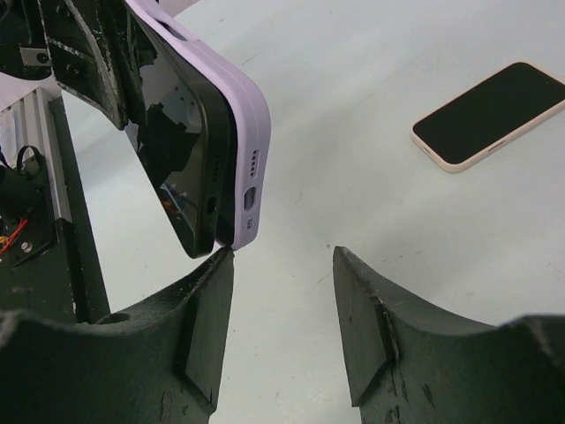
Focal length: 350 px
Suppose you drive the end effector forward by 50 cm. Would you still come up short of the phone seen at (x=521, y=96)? nope
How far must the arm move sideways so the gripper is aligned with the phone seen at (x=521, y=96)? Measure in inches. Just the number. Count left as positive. -9.6
